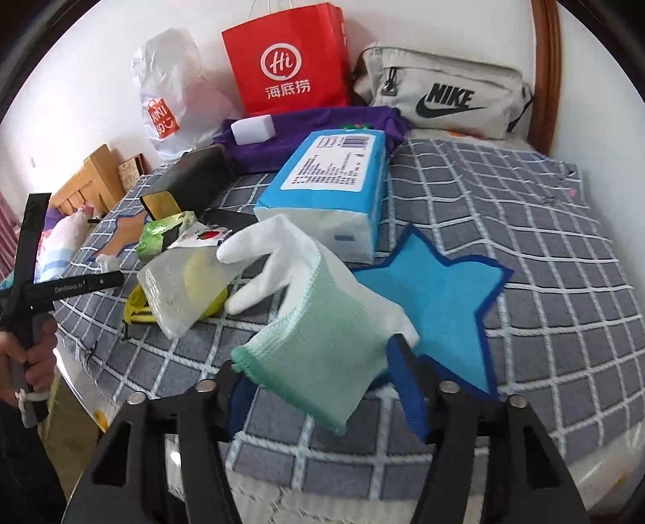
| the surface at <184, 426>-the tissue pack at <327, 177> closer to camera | surface at <184, 426> |
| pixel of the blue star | <435, 290> |
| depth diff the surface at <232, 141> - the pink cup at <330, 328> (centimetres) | Pink cup not found. |
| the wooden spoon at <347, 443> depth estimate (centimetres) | Not visible. |
